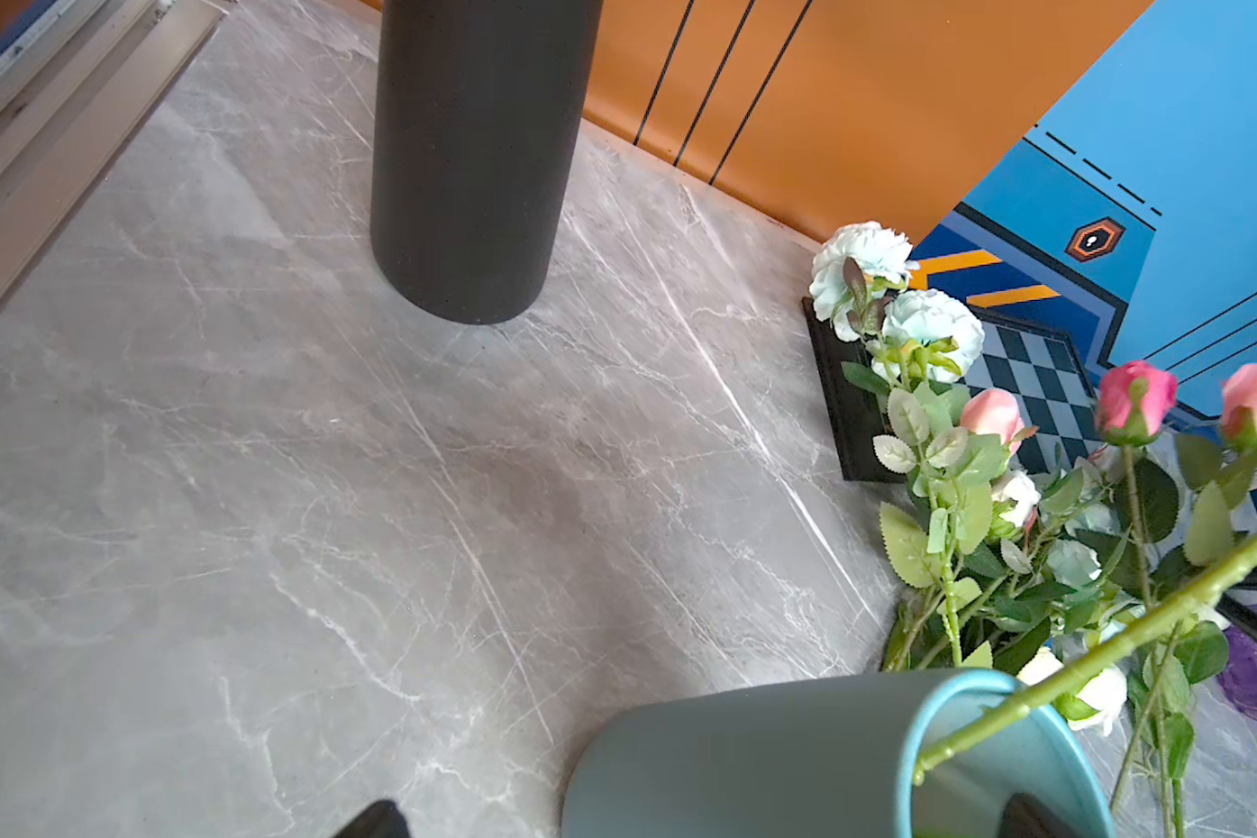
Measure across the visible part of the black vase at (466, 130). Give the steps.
Physical size: about 8.9 cm
Edge pixels: (376, 120), (574, 143)
Apparent size = sqrt((574 - 376)^2 + (143 - 120)^2) = 199 px
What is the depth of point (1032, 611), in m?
0.419
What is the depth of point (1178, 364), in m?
0.690
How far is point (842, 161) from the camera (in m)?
0.520
